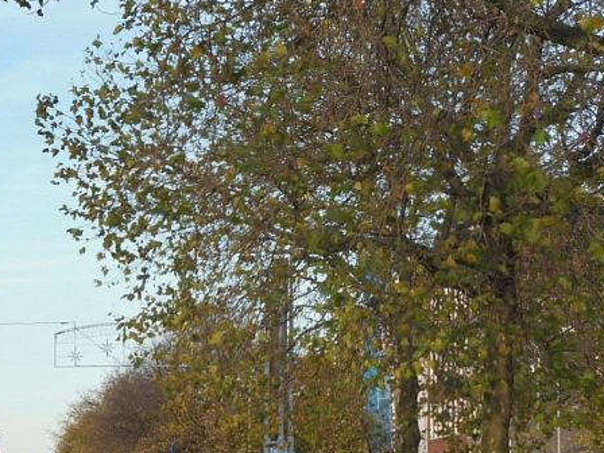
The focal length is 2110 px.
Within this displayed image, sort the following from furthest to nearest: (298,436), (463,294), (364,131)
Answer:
(298,436)
(463,294)
(364,131)

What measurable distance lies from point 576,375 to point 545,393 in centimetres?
665

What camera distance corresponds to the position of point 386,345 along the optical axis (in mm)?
27561

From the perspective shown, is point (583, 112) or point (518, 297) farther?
point (518, 297)

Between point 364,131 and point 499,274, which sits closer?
point 364,131

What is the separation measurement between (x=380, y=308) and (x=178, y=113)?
3328mm

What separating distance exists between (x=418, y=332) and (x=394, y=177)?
16.3 feet

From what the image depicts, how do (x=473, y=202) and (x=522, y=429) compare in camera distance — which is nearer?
(x=473, y=202)

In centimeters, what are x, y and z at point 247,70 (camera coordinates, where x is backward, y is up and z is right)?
(-2159, 159, -56)

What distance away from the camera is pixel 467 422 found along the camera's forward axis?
36217 mm

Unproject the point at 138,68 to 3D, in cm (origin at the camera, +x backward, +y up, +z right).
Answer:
(-2703, 202, -209)

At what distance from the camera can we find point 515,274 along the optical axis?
2797 cm

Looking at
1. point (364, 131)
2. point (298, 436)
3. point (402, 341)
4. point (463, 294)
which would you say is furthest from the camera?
point (298, 436)

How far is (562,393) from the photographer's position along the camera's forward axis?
35.0 meters

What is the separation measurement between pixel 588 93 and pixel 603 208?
14.9 ft

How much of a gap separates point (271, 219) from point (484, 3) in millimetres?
5633

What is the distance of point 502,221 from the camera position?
80.1 feet

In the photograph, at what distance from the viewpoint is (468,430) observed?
120ft

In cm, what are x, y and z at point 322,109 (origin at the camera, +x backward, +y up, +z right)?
(-2200, 121, 22)

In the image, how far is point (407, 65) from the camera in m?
20.5

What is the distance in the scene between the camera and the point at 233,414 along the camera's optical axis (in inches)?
1207

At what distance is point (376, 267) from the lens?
2180 centimetres

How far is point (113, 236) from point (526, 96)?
7598 millimetres
